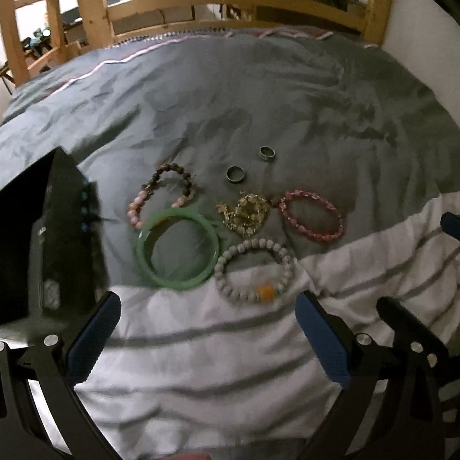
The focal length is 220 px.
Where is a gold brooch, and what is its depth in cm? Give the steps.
Pixel: (250, 213)
Edges: (228, 228), (255, 194)
Apparent size = √((255 - 228)² + (228 - 194)²) = 43 px
Actual size ≈ 4.4 cm
Distance = focal length · actual size / apparent size = 220 · 4.4 / 43 = 22.5 cm
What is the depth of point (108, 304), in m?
0.094
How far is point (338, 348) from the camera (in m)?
0.063
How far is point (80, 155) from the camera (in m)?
0.242
